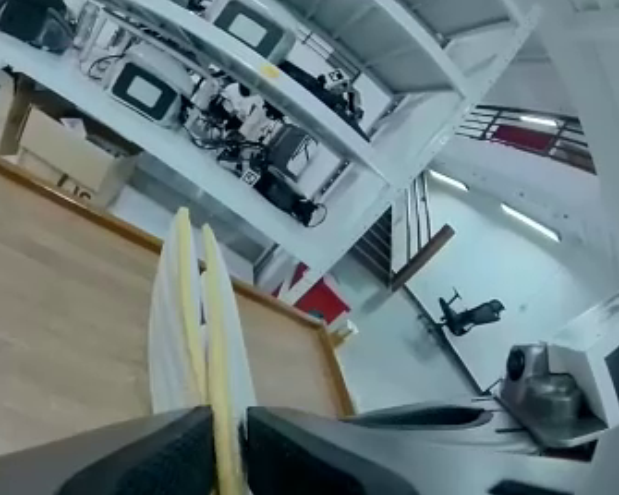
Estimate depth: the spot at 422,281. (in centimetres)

512.0 cm.

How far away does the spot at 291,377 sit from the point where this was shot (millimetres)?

295 mm.

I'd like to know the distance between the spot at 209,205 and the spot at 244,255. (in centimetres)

38.5 cm.

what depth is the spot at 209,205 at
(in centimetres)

165.8 cm.

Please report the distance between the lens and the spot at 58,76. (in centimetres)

65.4 cm.

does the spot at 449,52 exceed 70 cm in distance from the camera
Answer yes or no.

Yes.

